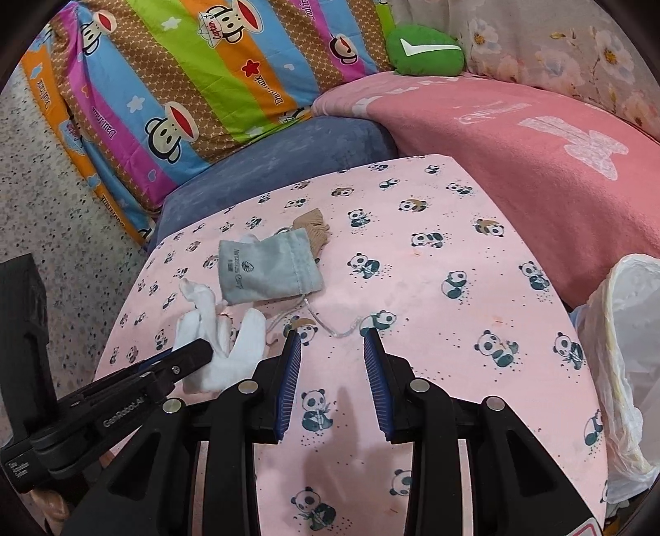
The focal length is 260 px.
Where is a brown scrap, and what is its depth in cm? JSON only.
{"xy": [313, 224], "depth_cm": 30.3}
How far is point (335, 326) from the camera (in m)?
0.223
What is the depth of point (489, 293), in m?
0.193
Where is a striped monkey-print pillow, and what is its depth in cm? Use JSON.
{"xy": [186, 82], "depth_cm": 55.1}
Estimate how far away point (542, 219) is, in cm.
29.8
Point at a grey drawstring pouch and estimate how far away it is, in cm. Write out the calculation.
Position in the image: (268, 267)
Edge pixels: (218, 275), (314, 260)
Size in pixels = √((314 − 218)² + (275 − 260)²) = 97 px
Actual size ≈ 9.3 cm
Depth = focal length × actual size / size in pixels = 260 × 9.3 / 97 = 24.9 cm
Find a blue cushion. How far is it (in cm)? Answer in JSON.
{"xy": [288, 152], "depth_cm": 64.2}
